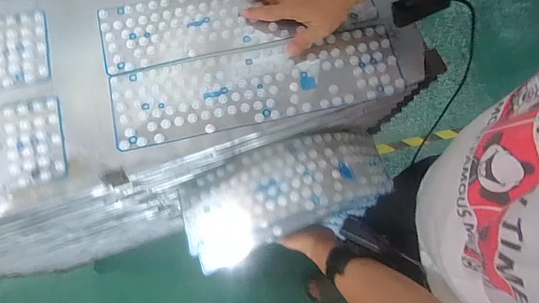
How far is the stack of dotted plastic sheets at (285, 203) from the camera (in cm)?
53.3
